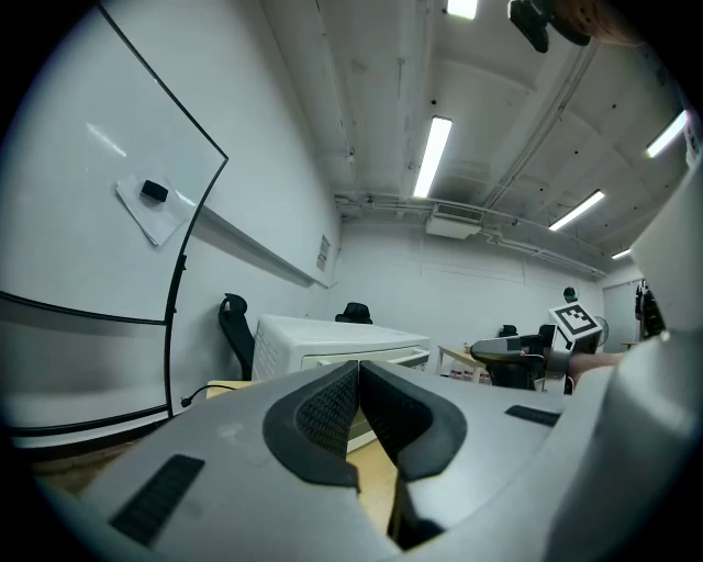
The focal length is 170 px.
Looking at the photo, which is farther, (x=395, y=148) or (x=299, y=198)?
(x=395, y=148)

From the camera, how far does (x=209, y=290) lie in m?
0.956

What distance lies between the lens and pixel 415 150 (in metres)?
1.840

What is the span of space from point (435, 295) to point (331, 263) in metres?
2.047

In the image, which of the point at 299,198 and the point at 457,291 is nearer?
the point at 299,198

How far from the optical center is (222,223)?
2.992 ft

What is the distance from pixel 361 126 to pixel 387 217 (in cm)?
191.6

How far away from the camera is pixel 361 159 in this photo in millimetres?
2139

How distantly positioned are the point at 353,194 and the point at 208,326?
2705mm

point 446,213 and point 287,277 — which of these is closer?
point 287,277

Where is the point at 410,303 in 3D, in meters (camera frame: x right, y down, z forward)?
(1.021, 0.422, 2.965)

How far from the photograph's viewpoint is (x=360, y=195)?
259.6cm

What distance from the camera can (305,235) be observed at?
201.1cm

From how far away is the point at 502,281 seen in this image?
276.3 cm

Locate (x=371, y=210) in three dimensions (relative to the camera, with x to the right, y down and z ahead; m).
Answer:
(0.350, -1.455, 3.263)

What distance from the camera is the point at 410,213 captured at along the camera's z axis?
10.898 ft

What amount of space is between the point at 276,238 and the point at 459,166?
2.750 m

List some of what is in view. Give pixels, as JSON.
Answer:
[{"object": "oven", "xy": [328, 338]}]
